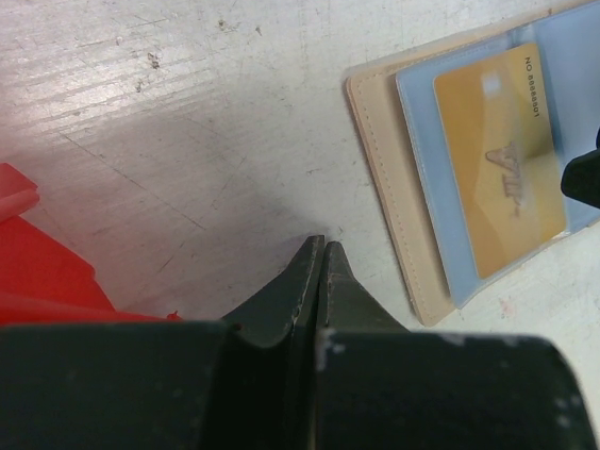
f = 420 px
the yellow card at (493, 100) maximum length - 87 mm
